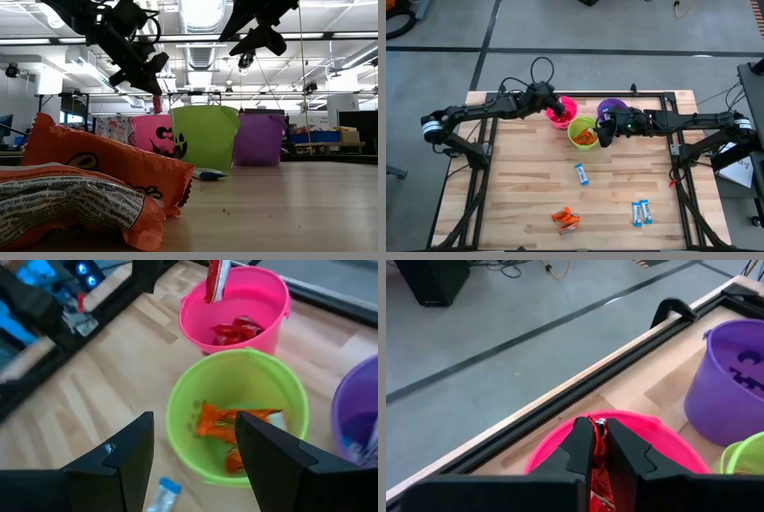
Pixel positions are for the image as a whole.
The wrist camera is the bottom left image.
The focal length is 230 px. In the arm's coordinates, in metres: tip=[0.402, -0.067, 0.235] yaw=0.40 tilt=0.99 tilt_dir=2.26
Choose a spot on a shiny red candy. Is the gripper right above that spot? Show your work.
Shiny red candy: at (217, 279)
Going straight down, the gripper lands at: (260, 489)
Offset right in the picture ≈ 0.008 m, after correcting for the viewing angle (in raw pixels, the point is left of the landing spot)
Offset up in the picture ≈ 0.212 m
Picture right, in the arm's axes = (cos(yaw), sin(yaw)) = (cos(0.40), sin(0.40)) = (0.921, 0.389)
Picture up, in the arm's axes = (-sin(yaw), cos(yaw)) = (-0.389, 0.921)
Move = offset right · picture right + offset up · picture up = 0.008 · (0.921, 0.389) + 0.212 · (-0.389, 0.921) = (-0.075, 0.198) m
Target = tip + move = (0.402, -0.067) + (-0.075, 0.198) = (0.327, 0.131) m
Length of the move = √((-0.075)² + 0.198²) = 0.212 m
Lined up (within 0.02 m)? 0.212 ≥ 0.02, so no
